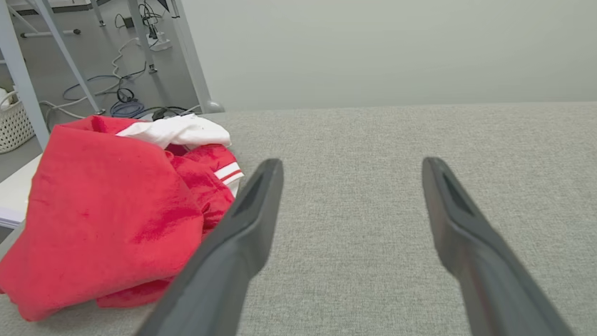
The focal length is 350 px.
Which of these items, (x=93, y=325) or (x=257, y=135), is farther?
(x=257, y=135)

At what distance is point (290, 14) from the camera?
0.61 metres

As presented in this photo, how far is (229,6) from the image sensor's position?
24.44 inches

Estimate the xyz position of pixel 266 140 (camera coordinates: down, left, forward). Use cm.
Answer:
(-3.2, 3.6, 40.5)

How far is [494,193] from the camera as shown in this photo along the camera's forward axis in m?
0.29

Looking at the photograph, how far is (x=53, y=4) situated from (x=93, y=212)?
3.00 meters

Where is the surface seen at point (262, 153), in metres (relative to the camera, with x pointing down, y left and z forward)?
(-0.017, 0.039, 0.386)

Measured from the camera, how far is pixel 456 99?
2.149ft

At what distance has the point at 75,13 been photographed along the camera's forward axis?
2575 millimetres

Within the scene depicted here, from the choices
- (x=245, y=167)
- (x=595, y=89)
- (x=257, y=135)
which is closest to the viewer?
(x=245, y=167)

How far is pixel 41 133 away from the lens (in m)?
1.04

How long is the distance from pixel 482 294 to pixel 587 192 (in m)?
0.30

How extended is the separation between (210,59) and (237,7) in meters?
0.13

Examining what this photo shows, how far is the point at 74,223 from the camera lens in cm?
25.7

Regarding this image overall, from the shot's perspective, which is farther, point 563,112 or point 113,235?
point 563,112

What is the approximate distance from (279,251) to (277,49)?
0.48m

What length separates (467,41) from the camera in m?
0.58

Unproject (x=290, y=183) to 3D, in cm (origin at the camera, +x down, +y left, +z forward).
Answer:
(1.4, 0.7, 33.8)

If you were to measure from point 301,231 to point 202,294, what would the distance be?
0.22 m

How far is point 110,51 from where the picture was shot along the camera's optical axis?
1910 mm

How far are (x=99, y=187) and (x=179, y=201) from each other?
0.06 m

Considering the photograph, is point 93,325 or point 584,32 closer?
point 93,325

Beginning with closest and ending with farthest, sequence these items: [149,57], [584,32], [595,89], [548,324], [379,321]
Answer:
1. [548,324]
2. [379,321]
3. [584,32]
4. [595,89]
5. [149,57]
